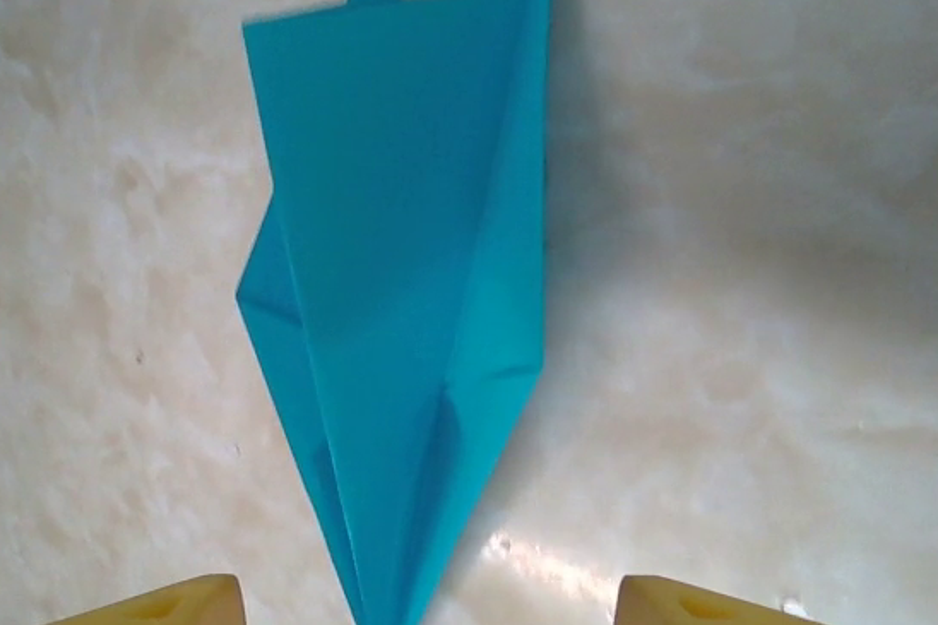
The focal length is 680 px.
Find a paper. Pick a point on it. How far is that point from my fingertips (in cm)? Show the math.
Where the fingertips would meet: pixel (431, 609), depth ≈ 9.3 cm
Paper: pixel (389, 297), depth ≈ 16.1 cm
Ahead = object depth - fingertip depth = 16.1 - 9.3 = 6.8 cm
Right of the fingertips ≈ -0.9 cm
Down from the fingertips ≈ -4.9 cm
Straight-line distance = sqrt(ahead^2 + right^2 + down^2) = sqrt(6.8^2 + (-0.9)^2 + (-4.9)^2) = 8.4 cm
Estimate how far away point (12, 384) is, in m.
0.309
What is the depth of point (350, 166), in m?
0.143
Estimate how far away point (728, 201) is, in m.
0.152
